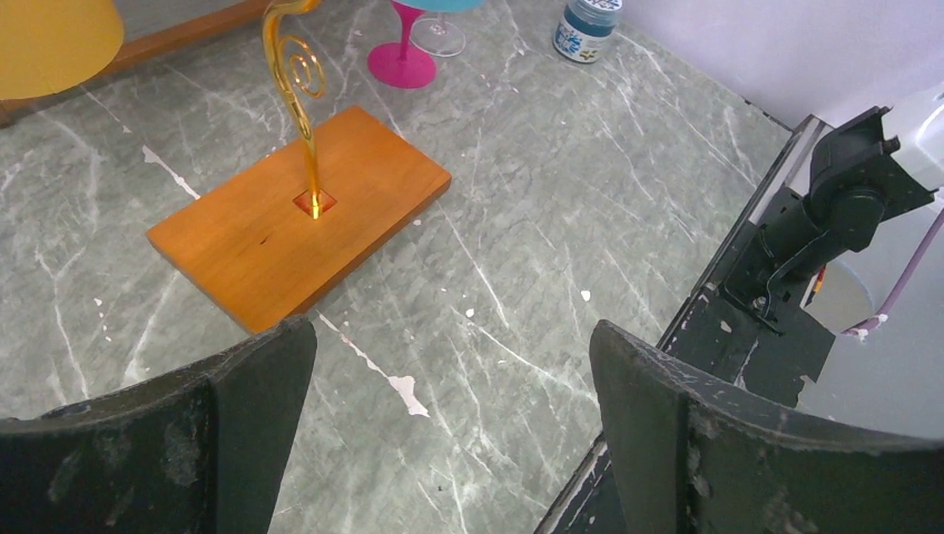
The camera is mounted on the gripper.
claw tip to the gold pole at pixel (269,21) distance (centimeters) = 22
